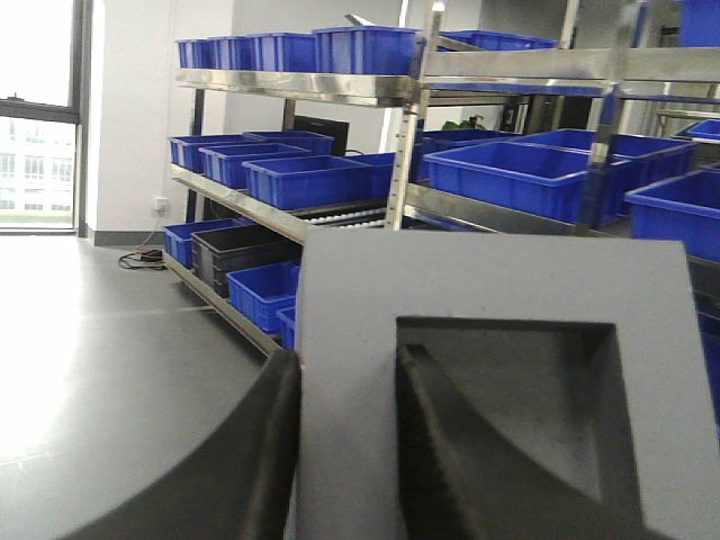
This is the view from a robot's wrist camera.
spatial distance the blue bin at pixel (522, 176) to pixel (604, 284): 1376 millimeters
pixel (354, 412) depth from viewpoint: 104 millimeters
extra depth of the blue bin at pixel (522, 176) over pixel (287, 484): 1329 millimeters
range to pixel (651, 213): 1188 millimeters
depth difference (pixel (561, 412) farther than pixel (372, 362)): 26 millimeters
